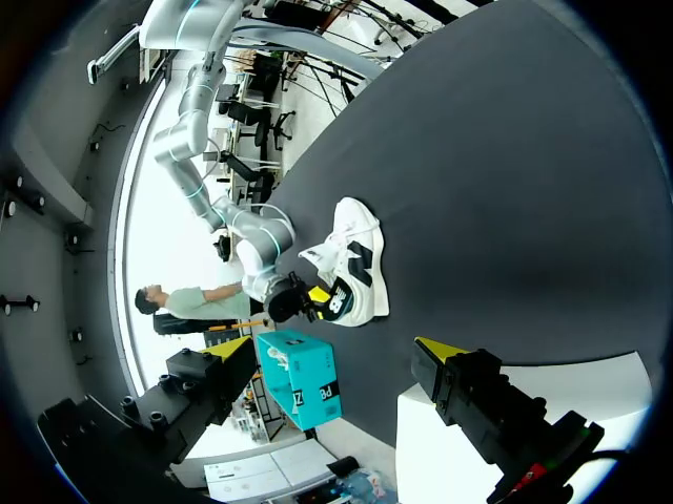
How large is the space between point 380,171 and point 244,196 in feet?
8.666

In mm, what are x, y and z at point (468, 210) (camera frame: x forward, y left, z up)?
(306, -216, 76)

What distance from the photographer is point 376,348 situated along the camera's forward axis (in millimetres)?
499

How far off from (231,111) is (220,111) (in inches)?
8.84

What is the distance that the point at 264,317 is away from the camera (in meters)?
3.315

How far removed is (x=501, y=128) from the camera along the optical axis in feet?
0.753

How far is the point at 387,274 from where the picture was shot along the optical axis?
0.468 metres

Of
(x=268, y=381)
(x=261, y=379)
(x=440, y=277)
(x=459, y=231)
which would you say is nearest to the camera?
(x=459, y=231)

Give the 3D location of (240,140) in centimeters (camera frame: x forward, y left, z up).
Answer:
(352.6, 178.3, 223.3)

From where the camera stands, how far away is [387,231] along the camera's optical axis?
0.462 metres

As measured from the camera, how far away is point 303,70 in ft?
8.295

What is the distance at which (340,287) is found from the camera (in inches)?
17.33

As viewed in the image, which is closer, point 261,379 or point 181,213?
point 181,213

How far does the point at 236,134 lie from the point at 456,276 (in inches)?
146.48

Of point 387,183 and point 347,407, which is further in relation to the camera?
point 347,407

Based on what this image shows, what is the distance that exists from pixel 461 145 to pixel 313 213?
0.515 metres

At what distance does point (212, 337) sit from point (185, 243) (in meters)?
1.477

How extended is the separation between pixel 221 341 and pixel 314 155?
2781 mm

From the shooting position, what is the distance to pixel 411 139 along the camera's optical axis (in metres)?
0.384

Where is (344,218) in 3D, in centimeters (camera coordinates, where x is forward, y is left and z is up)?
(49.1, -2.3, 8.6)

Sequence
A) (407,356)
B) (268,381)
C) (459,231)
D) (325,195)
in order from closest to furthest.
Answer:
(459,231), (407,356), (325,195), (268,381)

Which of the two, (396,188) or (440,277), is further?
(396,188)

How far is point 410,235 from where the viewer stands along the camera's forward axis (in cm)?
41.1
